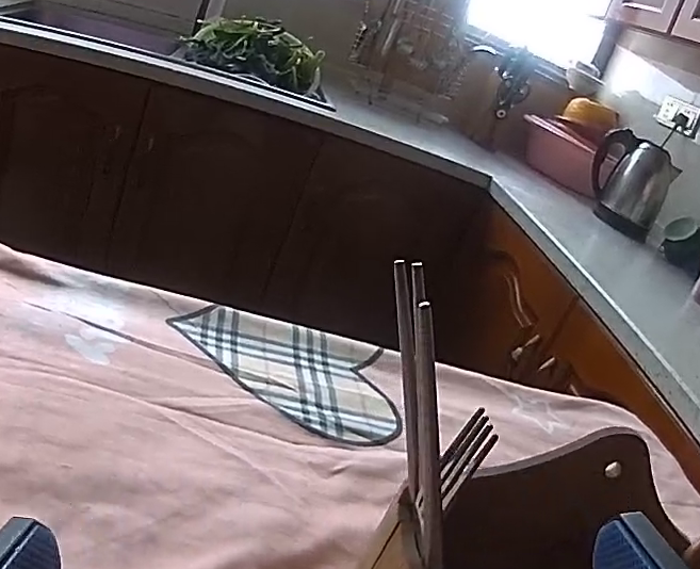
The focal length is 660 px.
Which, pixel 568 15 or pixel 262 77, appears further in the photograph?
pixel 568 15

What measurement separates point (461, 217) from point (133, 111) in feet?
2.324

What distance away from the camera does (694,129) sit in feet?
5.077

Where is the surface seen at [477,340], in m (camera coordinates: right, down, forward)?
(0.240, 0.103, 1.220)

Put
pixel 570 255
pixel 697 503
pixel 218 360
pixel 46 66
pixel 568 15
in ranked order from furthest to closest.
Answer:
pixel 568 15
pixel 46 66
pixel 570 255
pixel 697 503
pixel 218 360

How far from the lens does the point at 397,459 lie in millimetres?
467

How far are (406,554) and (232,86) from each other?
1.141 meters

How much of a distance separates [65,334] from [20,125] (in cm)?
92.8

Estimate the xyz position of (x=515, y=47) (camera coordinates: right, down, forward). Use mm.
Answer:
(444, -639, 1651)

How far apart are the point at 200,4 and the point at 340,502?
1435 millimetres

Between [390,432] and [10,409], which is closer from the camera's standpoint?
[10,409]

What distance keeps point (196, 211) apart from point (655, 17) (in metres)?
1.145

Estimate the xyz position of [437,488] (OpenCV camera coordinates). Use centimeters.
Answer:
(2.9, 6.5, 20.4)

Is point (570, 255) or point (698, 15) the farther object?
point (698, 15)

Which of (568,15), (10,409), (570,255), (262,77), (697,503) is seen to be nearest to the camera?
(10,409)

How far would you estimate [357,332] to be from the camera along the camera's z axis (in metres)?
1.482

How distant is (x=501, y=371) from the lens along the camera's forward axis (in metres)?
1.117

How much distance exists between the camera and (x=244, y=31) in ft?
4.725

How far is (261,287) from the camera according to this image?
4.636ft

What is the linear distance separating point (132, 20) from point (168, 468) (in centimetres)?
154.5

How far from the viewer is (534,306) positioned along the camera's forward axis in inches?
42.81

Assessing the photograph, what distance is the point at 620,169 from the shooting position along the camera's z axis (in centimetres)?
146.3

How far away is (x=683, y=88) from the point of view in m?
1.623
